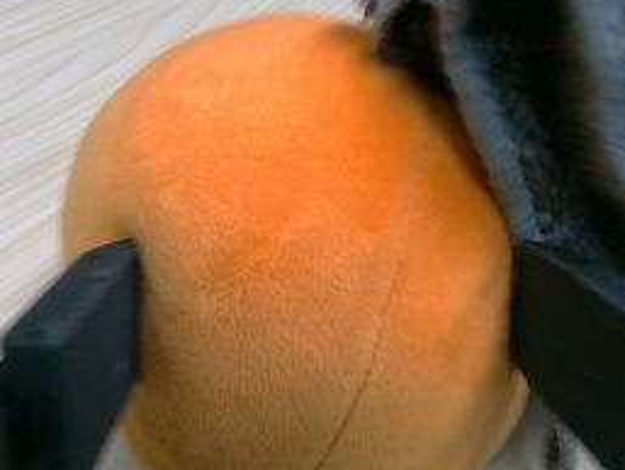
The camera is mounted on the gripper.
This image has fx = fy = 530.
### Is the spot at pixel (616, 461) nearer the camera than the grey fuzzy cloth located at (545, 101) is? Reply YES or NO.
YES

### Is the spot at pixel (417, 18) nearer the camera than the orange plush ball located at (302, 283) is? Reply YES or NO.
NO

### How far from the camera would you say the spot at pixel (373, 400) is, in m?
The spot at pixel (373, 400) sits 0.083 metres from the camera.

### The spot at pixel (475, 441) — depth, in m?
The spot at pixel (475, 441) is at a depth of 0.097 metres.

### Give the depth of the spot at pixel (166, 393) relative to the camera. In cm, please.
Relative to the camera, the spot at pixel (166, 393) sits at a depth of 8.7 centimetres.

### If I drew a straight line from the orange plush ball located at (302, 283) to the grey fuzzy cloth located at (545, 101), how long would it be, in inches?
From the orange plush ball located at (302, 283) to the grey fuzzy cloth located at (545, 101) it is 2.3 inches.

